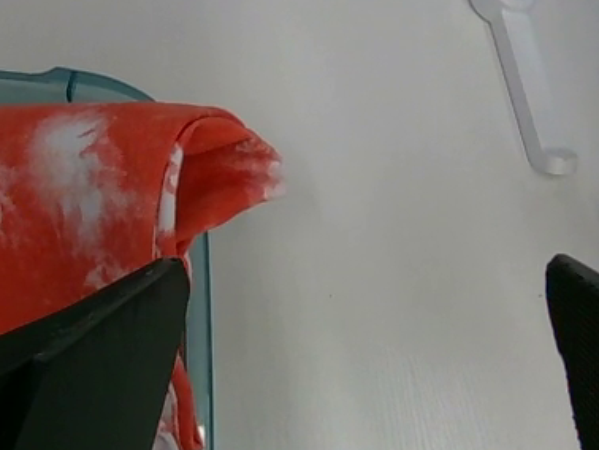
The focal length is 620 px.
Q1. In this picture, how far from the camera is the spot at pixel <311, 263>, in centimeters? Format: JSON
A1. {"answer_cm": 44.3}

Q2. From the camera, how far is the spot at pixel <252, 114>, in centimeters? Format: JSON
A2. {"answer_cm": 47.1}

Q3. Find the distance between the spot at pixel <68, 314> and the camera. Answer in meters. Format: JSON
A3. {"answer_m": 0.113}

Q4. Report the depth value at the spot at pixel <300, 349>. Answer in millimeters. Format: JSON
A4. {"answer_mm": 423}

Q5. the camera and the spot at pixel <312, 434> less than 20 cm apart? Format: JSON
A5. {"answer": false}

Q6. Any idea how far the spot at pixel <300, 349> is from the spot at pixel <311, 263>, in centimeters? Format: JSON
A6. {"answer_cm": 6.0}

